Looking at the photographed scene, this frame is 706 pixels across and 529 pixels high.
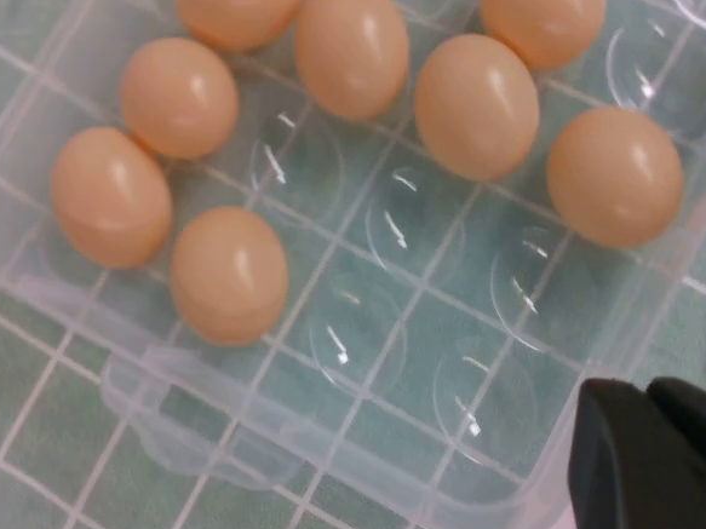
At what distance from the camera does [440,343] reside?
0.278 meters

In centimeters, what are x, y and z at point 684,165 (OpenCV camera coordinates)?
(12.1, -3.6, 27.1)

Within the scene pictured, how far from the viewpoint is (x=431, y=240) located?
28.6cm

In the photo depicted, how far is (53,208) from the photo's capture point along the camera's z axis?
282mm

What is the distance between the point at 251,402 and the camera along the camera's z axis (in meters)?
0.294

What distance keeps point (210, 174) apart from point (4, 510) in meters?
0.161

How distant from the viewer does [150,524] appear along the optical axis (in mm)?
293

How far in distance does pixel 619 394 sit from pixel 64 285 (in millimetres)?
260

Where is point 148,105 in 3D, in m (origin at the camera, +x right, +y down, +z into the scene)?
(-0.076, -0.059, 0.278)

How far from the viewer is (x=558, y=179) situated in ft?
0.828

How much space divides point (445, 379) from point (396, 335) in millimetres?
25

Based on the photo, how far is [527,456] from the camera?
26.6 centimetres

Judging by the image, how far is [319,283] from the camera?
0.954 feet

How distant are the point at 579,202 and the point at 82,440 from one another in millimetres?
215

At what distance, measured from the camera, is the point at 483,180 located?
0.271 m

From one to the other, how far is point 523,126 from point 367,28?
65 millimetres

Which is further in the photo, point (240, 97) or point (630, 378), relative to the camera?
point (240, 97)

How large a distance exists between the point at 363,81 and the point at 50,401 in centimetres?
18.2

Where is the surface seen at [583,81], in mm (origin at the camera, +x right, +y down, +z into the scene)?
(88, -70, 285)
